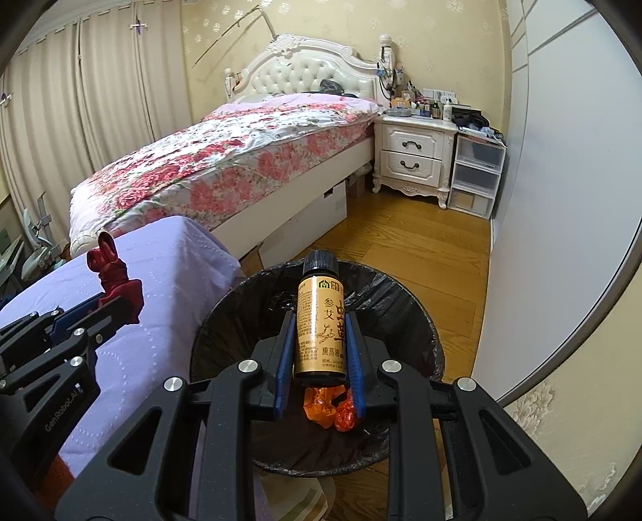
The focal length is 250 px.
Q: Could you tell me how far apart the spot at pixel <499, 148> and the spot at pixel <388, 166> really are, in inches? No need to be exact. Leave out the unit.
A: 30
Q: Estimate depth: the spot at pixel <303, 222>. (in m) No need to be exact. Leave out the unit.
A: 1.17
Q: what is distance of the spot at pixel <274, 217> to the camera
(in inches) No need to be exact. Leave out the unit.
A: 38
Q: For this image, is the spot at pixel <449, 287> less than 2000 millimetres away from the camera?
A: Yes
